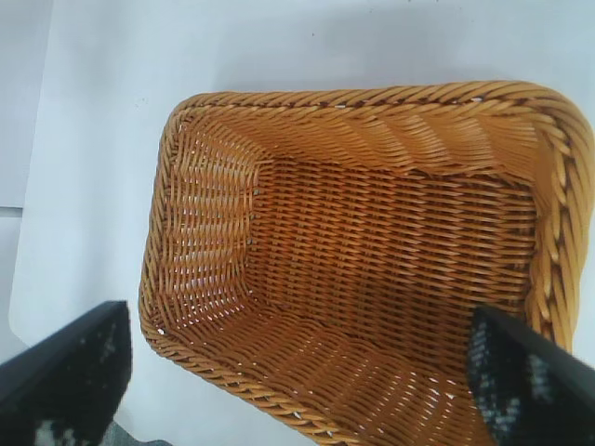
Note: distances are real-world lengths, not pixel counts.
As the crow flies, the spot at pixel (389, 345) to the spot at pixel (360, 55) is 210 millimetres.
Looking through the camera, the spot at pixel (9, 171) is about 639 millimetres away.
Comparing how far the spot at pixel (215, 113) and the spot at pixel (463, 109) are from the camera, the nearer is the spot at pixel (463, 109).
Between the spot at pixel (572, 182) and the spot at pixel (360, 55), the one that lies farther from the camera is the spot at pixel (360, 55).
As the crow flies, the spot at pixel (572, 182) to the spot at pixel (463, 109) is 57 millimetres.
The estimated distance from the spot at pixel (215, 113) to the spot at pixel (420, 247) is 165 millimetres.
